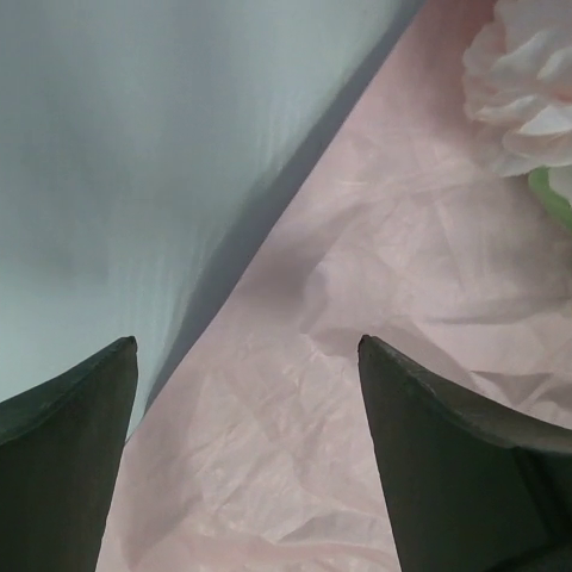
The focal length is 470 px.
Q1. If the spread-out lilac-pink paper at (400, 244) were knocked straight sideways toward the closer of the photo's left and right edges, which edge would it head for, right or left?
A1. Right

Q2. If a crop mistakenly cut the bouquet at (547, 68) out of the photo, which half was removed, right or left?
A2. Right

